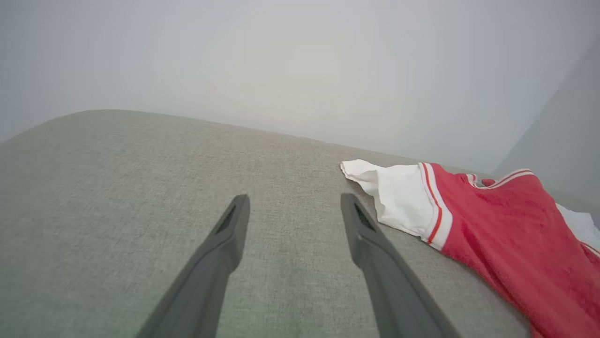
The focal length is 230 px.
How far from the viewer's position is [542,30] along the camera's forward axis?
1.493 feet

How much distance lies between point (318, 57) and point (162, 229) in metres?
0.412

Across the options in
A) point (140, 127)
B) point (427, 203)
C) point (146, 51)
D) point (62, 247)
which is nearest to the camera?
point (62, 247)

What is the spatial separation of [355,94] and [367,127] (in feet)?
0.298

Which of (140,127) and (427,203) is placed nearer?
(427,203)

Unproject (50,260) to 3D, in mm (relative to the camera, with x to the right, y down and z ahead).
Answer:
(-174, 69, 153)

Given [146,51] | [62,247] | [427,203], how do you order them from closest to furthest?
[62,247]
[427,203]
[146,51]

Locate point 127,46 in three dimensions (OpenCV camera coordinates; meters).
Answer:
(-0.329, -0.224, 0.434)

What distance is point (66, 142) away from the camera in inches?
10.81

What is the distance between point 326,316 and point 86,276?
0.536 ft

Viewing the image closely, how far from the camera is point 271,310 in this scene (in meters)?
0.153

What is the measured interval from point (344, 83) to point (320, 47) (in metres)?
0.089

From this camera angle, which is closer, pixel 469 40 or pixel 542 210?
pixel 542 210

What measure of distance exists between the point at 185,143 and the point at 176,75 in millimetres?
244

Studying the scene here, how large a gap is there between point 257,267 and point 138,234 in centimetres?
9.9

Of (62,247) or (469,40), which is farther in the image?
(469,40)

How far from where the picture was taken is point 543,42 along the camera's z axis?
46.8 cm

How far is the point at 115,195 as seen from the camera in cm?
21.1

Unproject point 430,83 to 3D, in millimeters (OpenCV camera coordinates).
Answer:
(292, -175, 506)

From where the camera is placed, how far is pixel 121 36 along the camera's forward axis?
0.424 metres

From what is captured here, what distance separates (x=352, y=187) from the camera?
0.276 m

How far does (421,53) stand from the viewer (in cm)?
47.0

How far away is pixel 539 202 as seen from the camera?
10.15 inches
